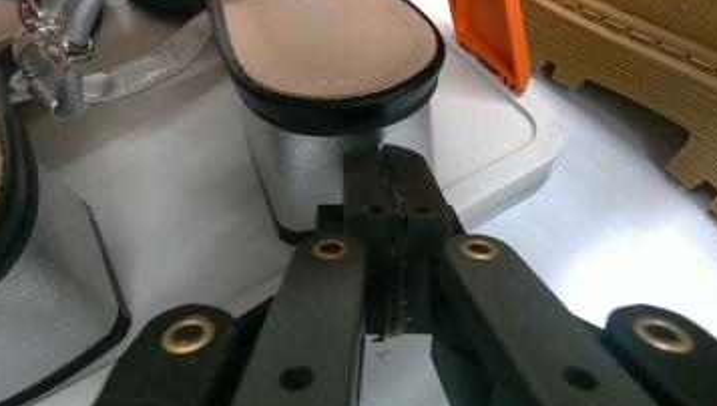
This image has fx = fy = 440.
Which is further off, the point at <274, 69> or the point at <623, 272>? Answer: the point at <623, 272>
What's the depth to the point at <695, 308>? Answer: around 132 millimetres
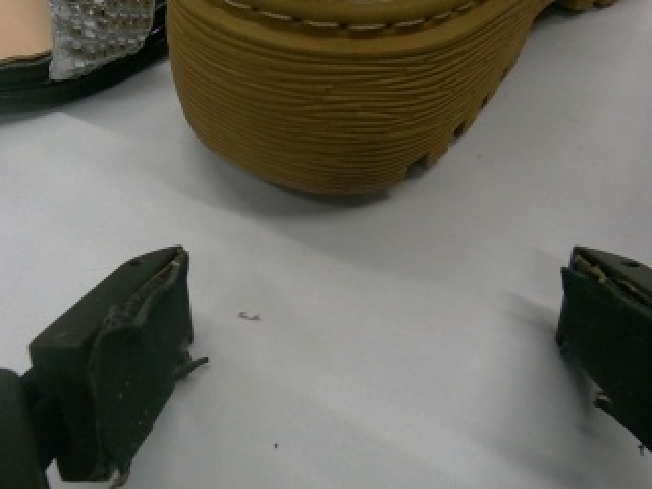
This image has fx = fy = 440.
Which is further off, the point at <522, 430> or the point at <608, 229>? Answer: the point at <608, 229>
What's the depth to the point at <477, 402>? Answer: around 94 millimetres
